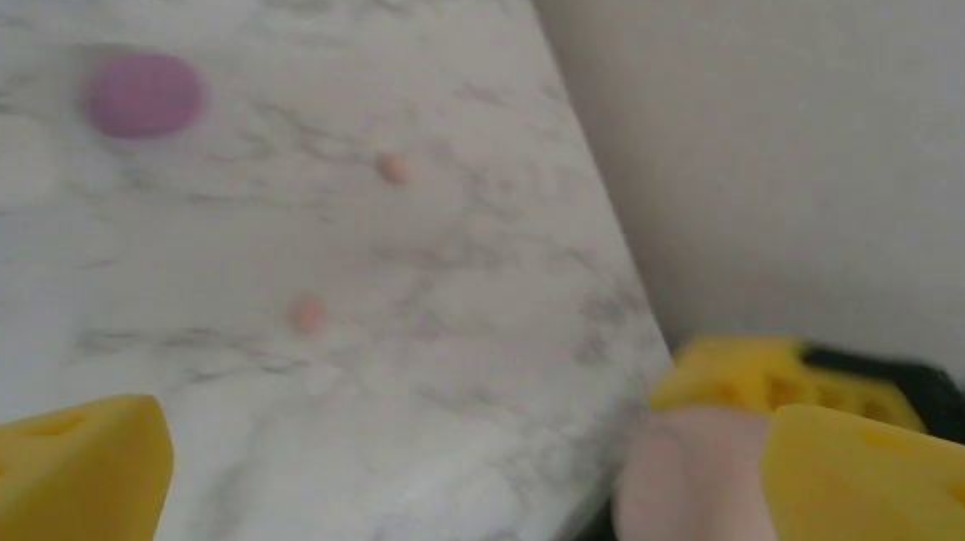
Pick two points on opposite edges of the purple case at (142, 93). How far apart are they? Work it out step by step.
Physical size ≈ 4.6 cm
Edges: (142, 51), (142, 138)
Size in pixels = 138 - 51 = 87 px
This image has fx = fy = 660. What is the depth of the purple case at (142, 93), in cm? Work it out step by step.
Distance = focal length · physical size / size in pixels = 660 · 4.6 / 87 = 34.9 cm
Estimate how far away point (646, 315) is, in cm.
72.0
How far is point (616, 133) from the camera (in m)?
0.786
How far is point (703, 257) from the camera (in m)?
0.758
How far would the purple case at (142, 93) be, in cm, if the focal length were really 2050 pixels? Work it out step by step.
Distance = focal length · physical size / size in pixels = 2050 · 4.6 / 87 = 108.4 cm
